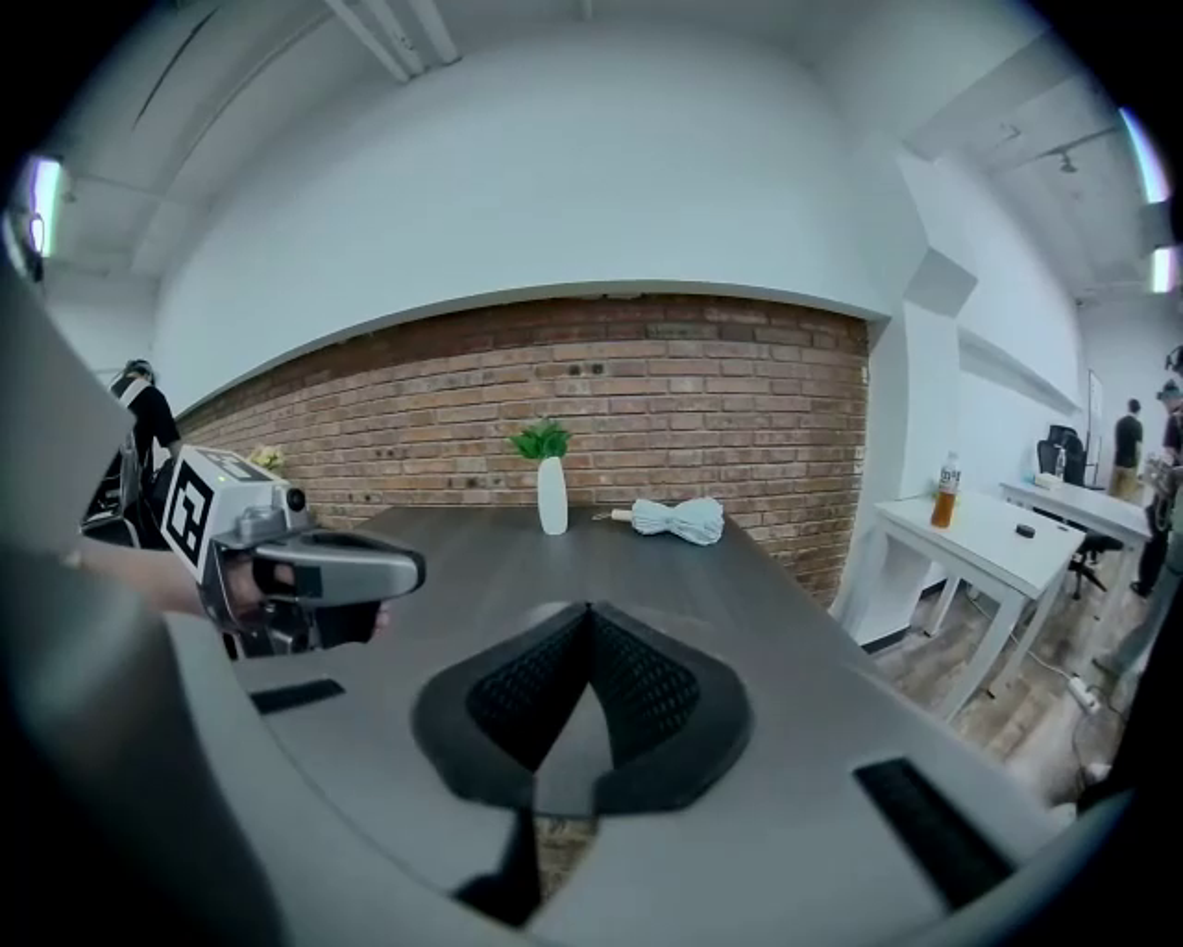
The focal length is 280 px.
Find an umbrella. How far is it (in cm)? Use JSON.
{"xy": [681, 522], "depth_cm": 64.3}
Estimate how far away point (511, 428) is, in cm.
90.7
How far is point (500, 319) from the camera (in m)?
0.833
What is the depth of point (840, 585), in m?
0.988
